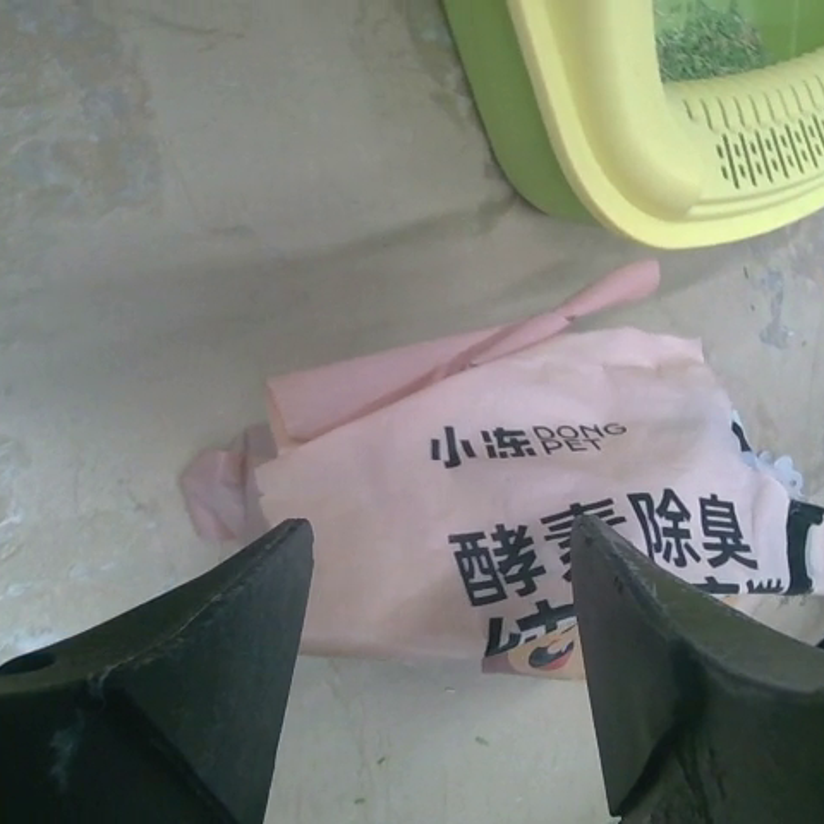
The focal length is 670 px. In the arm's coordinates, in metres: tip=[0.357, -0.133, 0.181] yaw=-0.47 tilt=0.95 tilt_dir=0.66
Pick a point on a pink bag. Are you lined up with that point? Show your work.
Pink bag: pixel (440, 462)
Going straight down, the gripper lands at: (384, 512)
Gap right in the picture ≈ 0.019 m
Gap up in the picture ≈ 0.012 m
Picture right, in the arm's axes = (cos(yaw), sin(yaw)) = (cos(-0.47), sin(-0.47)) = (0.892, -0.453)
Picture up, in the arm's axes = (-sin(yaw), cos(yaw)) = (0.453, 0.892)
Move = gap right * picture right + gap up * picture up = 0.019 * (0.892, -0.453) + 0.012 * (0.453, 0.892) = (0.022, 0.002) m
Target = tip + move = (0.357, -0.133) + (0.022, 0.002) = (0.379, -0.131) m
Distance to move = sqrt(0.022^2 + 0.002^2) = 0.022 m
Lined up (within 0.02 m)? 0.022 >= 0.02, so no
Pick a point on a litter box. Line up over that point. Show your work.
Litter box: pixel (680, 163)
Going straight down, the gripper lands at: (384, 512)
Gap right in the picture ≈ 0.142 m
Gap up in the picture ≈ 0.128 m
Picture right, in the arm's axes = (cos(yaw), sin(yaw)) = (cos(-0.47), sin(-0.47)) = (0.892, -0.453)
Picture up, in the arm's axes = (-sin(yaw), cos(yaw)) = (0.453, 0.892)
Move = gap right * picture right + gap up * picture up = 0.142 * (0.892, -0.453) + 0.128 * (0.453, 0.892) = (0.185, 0.050) m
Target = tip + move = (0.357, -0.133) + (0.185, 0.050) = (0.542, -0.083) m
Distance to move = sqrt(0.185^2 + 0.050^2) = 0.192 m
Lined up before moving (within 0.02 m)? 0.192 >= 0.02, so no
